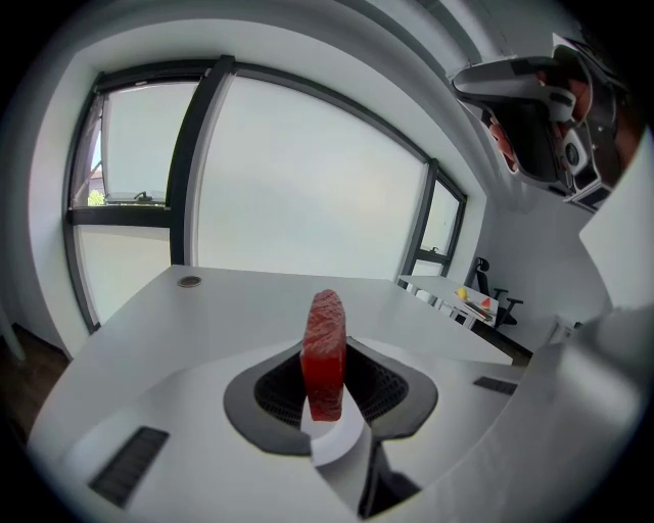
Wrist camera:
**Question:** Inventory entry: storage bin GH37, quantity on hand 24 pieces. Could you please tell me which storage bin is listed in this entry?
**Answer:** The storage bin listed is GH37.

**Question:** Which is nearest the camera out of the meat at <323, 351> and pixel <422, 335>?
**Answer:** meat at <323, 351>

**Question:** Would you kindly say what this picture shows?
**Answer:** It shows a red, marbled, meat-like piece upright at a gripper above a white table, in a room with large windows.

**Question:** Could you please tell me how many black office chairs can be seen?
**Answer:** There is one black office chair.

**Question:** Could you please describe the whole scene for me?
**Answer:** A wide fisheye view shows a bright room with white walls and large, dark-framed windows, mostly with frosted panes. A red, meat-like piece stands at the gripper in front of a white table. In the background on the right are another white table with small yellow and red items on it and a black office chair.

